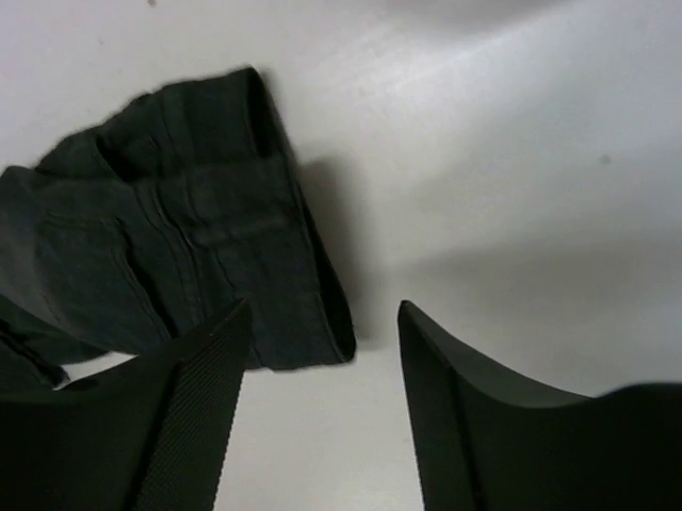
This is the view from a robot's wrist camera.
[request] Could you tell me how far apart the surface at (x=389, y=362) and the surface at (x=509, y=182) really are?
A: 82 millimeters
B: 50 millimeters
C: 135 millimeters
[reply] C
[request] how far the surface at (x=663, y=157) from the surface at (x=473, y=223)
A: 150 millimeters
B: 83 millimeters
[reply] B
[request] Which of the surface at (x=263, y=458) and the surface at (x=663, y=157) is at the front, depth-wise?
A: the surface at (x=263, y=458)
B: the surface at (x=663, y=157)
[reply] B
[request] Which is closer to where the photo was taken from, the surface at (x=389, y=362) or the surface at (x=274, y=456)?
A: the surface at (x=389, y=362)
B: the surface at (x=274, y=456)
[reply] A
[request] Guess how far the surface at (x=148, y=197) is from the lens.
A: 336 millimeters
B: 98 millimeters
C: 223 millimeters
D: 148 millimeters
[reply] C
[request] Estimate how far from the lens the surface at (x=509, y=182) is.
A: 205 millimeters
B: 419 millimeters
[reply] A
